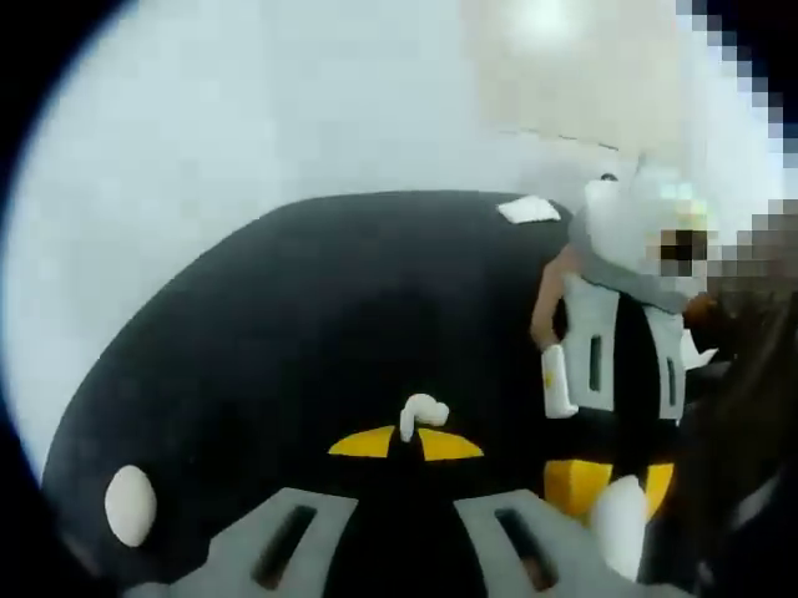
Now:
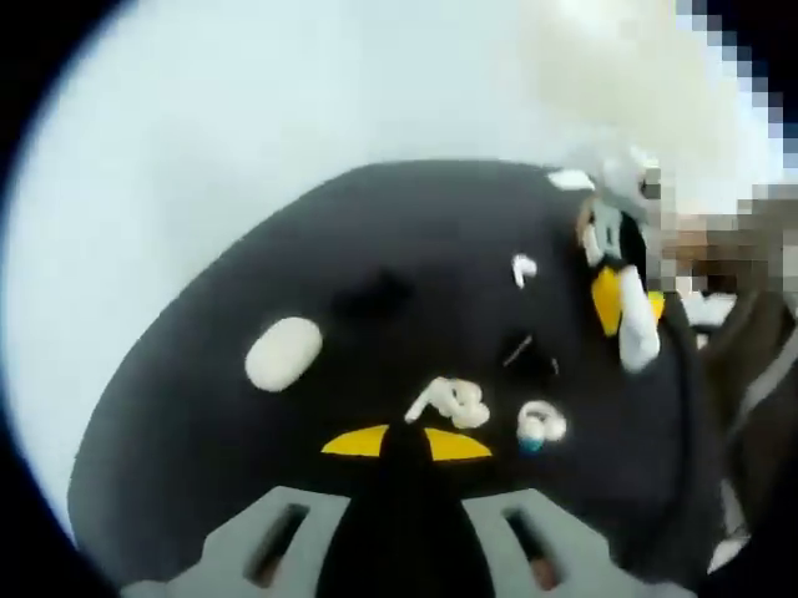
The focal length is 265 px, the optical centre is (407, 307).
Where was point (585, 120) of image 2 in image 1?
[547, 134]
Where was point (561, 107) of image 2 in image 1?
[518, 120]
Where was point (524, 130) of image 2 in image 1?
[472, 151]
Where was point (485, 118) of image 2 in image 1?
[425, 141]
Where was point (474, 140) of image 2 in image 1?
[412, 167]
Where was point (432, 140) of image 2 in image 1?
[364, 170]
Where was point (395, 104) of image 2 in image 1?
[324, 130]
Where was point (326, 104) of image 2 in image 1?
[248, 135]
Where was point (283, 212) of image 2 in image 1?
[190, 270]
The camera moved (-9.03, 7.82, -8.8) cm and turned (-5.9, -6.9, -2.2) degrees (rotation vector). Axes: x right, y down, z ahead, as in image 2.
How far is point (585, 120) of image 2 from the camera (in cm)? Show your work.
In image 1: (547, 134)
Lens distortion: too large to triangulate
Depth ≈ 40.9 cm
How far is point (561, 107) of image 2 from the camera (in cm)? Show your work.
In image 1: (518, 120)
Lens distortion: too large to triangulate
Depth ≈ 41.8 cm
